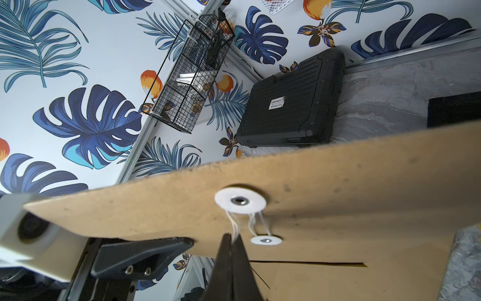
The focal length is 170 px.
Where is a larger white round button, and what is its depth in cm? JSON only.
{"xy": [240, 201], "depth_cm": 8.4}
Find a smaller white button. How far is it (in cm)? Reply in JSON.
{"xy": [266, 240], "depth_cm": 14.2}
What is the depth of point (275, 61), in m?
0.690
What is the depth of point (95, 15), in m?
0.504
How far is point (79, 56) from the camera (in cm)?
49.6
